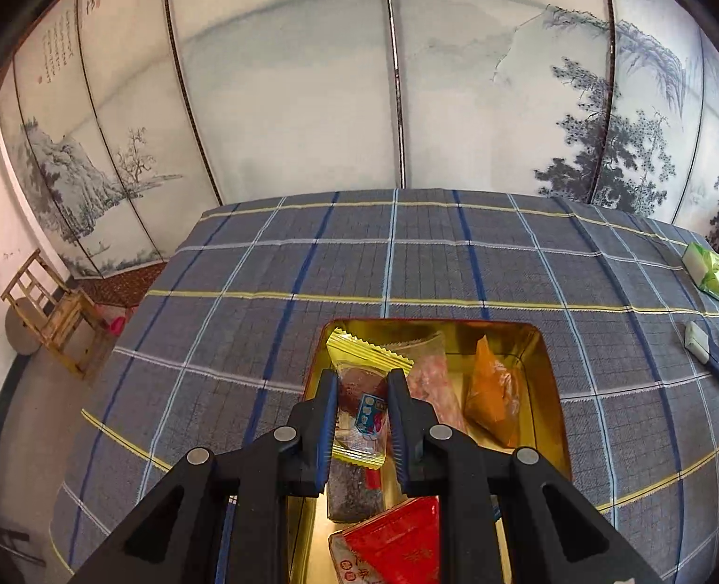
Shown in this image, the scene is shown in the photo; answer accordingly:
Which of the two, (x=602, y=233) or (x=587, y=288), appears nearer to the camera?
(x=587, y=288)

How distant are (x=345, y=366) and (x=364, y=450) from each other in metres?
0.038

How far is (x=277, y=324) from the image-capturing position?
29.9cm

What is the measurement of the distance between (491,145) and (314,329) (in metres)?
0.552

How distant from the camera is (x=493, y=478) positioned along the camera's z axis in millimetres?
59

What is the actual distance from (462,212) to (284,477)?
0.438m

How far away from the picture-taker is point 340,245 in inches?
15.29

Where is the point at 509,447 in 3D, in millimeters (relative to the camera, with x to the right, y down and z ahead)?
(116, 118, 178)

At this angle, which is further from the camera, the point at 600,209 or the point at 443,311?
the point at 600,209

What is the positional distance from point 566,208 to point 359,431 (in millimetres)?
529

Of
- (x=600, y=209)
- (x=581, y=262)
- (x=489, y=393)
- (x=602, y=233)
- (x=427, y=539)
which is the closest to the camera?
(x=427, y=539)

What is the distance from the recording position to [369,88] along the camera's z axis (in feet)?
1.610

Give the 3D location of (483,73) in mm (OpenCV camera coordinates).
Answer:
(246, -446, 420)

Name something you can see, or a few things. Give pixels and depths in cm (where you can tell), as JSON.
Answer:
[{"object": "painted folding screen", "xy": [295, 102], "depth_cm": 52.4}, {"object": "orange packet", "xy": [493, 398], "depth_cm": 18.3}, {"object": "tissue pack", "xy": [711, 272]}, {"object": "pinkish clear packet", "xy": [431, 380]}, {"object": "dark bar", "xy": [354, 493], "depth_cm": 15.1}, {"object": "plaid tablecloth", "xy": [366, 267], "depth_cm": 34.9}]

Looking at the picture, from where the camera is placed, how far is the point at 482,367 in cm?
19.9

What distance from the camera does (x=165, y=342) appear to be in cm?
29.7

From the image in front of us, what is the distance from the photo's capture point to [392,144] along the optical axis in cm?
57.6

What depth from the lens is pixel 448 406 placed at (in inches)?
6.86
